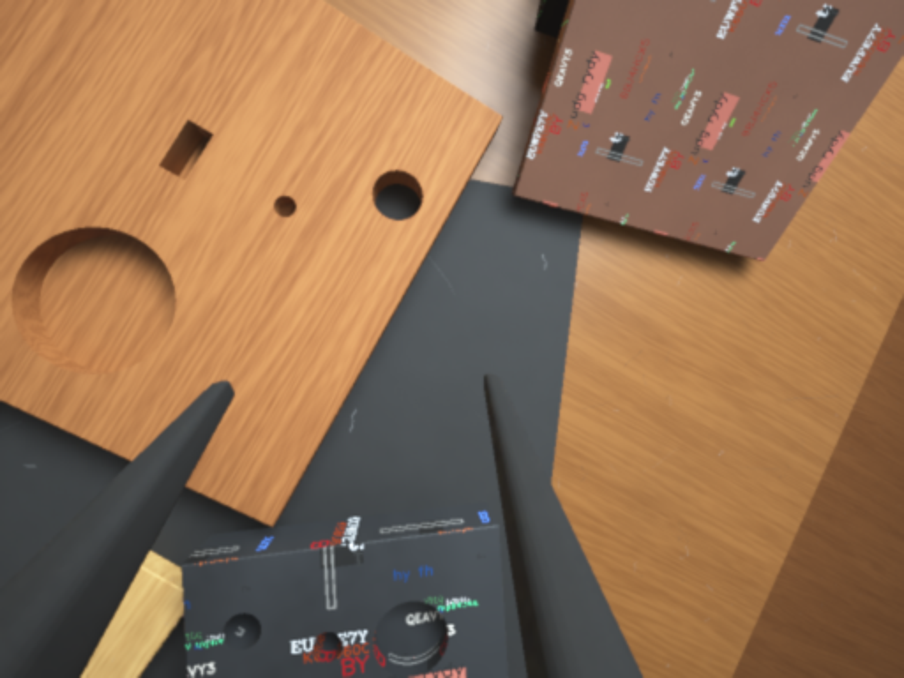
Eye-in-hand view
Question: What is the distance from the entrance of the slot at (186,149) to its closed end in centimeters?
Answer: 1.2 cm.

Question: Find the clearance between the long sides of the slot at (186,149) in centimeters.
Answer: 1.1 cm.

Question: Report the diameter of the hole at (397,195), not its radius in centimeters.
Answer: 2.1 cm.

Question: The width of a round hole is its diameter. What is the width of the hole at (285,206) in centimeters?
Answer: 0.9 cm.

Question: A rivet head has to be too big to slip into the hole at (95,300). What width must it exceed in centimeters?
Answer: 5.5 cm.

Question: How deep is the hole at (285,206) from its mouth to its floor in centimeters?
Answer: 0.8 cm.

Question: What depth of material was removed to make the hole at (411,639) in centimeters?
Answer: 0.9 cm.

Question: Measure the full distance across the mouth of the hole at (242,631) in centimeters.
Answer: 1.3 cm.

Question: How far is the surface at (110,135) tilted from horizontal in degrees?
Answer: 0°.

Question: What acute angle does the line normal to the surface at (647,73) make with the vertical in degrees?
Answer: 31°.

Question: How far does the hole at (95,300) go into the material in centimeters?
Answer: 1.0 cm.

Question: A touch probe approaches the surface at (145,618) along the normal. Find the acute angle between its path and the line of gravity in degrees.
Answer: 0°.

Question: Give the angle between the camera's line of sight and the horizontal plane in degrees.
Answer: 83°.

